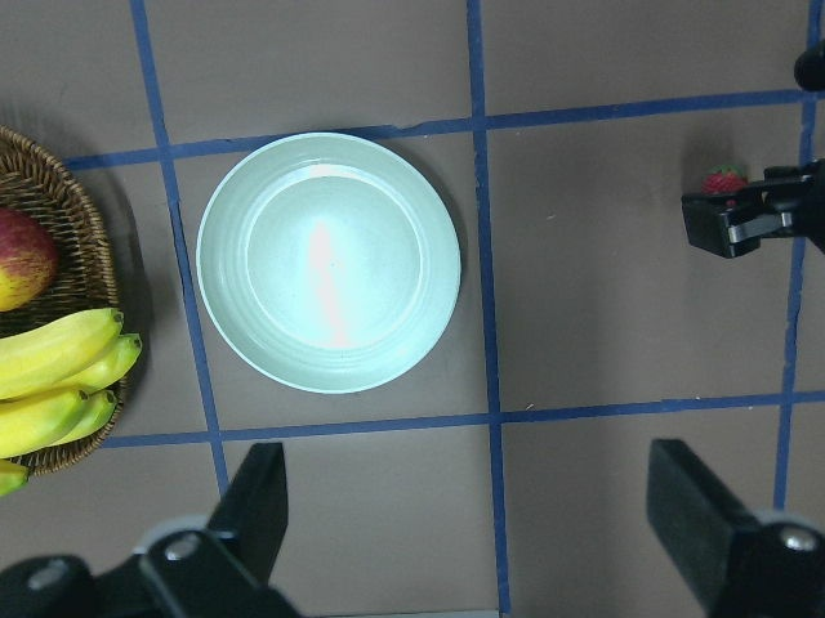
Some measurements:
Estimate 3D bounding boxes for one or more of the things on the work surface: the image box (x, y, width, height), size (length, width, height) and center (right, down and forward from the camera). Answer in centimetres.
light green plate: [196, 133, 264, 260]; [19.1, 19.0, 2.4]; [-6.2, -3.2, 46.3] cm

